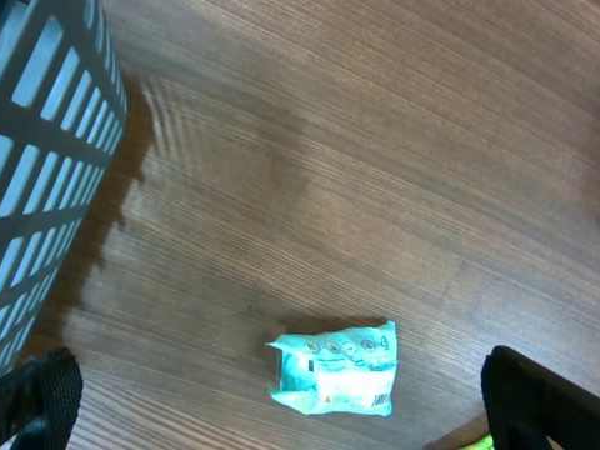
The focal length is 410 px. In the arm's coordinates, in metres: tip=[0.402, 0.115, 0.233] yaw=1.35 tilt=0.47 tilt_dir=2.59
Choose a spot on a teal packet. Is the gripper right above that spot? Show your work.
Teal packet: at (336, 375)
Going straight down, the gripper lands at: (234, 261)
Offset right in the image ~ 0.078 m
Offset up in the image ~ -0.085 m
Image right, in the arm's axes = (cos(yaw), sin(yaw)) = (cos(1.35), sin(1.35)) = (0.219, 0.976)
Image up, in the arm's axes = (-sin(yaw), cos(yaw)) = (-0.976, 0.219)
Move = offset right * image right + offset up * image up = 0.078 * (0.219, 0.976) + (-0.085) * (-0.976, 0.219) = (0.100, 0.058) m
Goal = tip + move = (0.402, 0.115) + (0.100, 0.058) = (0.502, 0.173) m
Length of the move = sqrt(0.100**2 + 0.058**2) = 0.116 m
Lined up (within 0.02 m)? 0.116 >= 0.02, so no
